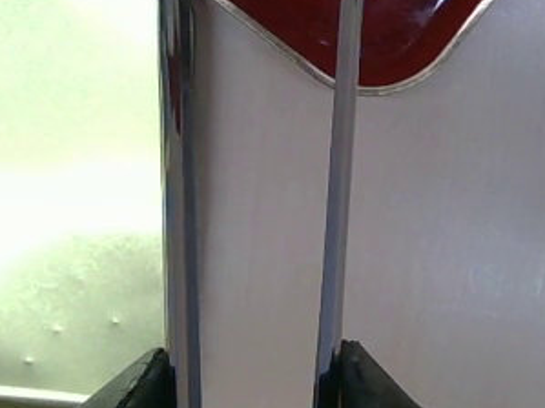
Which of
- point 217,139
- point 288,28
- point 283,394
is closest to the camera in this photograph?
point 288,28

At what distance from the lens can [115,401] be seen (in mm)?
108

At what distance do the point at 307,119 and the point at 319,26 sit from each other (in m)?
0.03

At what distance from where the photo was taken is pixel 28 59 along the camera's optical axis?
0.26 meters

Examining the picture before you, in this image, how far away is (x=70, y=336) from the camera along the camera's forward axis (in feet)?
0.93

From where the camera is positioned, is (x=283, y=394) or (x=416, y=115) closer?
(x=416, y=115)

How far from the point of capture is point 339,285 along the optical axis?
0.879 ft

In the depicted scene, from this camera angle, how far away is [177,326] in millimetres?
279

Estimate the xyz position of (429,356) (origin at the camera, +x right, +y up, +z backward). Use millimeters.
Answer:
(61, -59, -276)

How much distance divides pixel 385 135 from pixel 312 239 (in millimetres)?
46

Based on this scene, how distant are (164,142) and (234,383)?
3.92 inches

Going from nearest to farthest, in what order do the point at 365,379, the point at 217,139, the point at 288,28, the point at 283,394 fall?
the point at 365,379, the point at 288,28, the point at 217,139, the point at 283,394

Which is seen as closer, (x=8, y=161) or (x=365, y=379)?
(x=365, y=379)

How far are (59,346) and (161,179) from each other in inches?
3.25

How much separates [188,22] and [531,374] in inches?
7.22

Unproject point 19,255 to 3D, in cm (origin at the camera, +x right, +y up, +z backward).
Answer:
(-9.7, -2.0, -27.7)

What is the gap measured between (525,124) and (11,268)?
0.20 metres

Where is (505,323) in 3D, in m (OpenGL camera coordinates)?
(0.089, -0.046, -0.271)

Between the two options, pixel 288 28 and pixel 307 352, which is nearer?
pixel 288 28

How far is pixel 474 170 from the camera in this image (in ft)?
0.84

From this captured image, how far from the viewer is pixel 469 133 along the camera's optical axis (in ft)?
0.83

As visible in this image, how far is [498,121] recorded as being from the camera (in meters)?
0.25

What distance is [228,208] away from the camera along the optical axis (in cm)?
26.8
